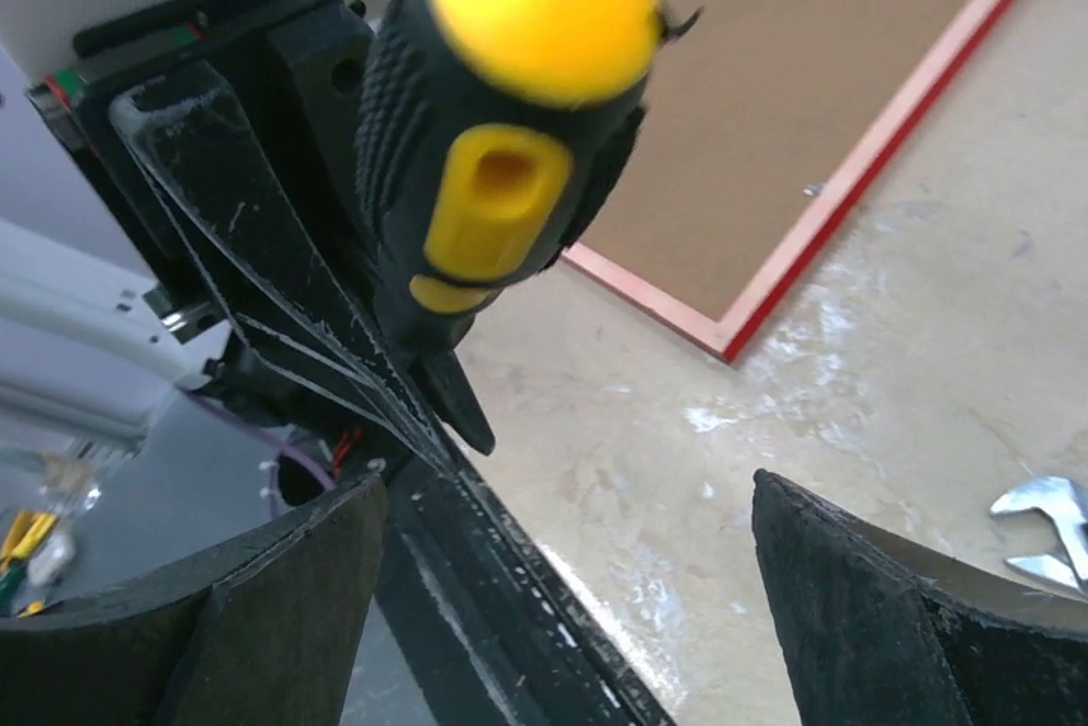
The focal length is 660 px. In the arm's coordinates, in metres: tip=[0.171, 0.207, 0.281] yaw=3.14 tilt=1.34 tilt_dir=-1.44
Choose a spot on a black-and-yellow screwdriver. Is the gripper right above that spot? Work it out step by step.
Black-and-yellow screwdriver: pixel (506, 79)
Spot straight below the gripper: (815, 620)
Error right in the image ≈ 0.050 m (measured in the arm's xy plane; from this camera angle, the point appears left of the landing spot)
Error up in the image ≈ 0.000 m
Image right, in the arm's axes = (cos(yaw), sin(yaw)) = (cos(3.14), sin(3.14)) = (-1.000, 0.002)
Image up, in the arm's axes = (-sin(yaw), cos(yaw)) = (-0.002, -1.000)
Move = error right × image right + error up × image up = 0.050 × (-1.000, 0.002) + 0.000 × (-0.002, -1.000) = (-0.050, 0.000) m
New position = tip + move = (0.171, 0.207) + (-0.050, 0.000) = (0.121, 0.207) m
Length of the move = √((-0.050)² + 0.000²) = 0.050 m
Lined up (within 0.02 m)? 0.050 ≥ 0.02, so no
